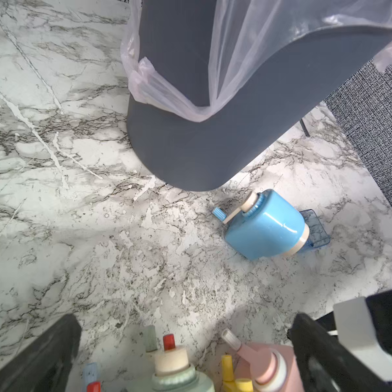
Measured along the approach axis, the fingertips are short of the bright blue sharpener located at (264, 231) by 14.4cm.
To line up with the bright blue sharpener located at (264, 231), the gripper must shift right.
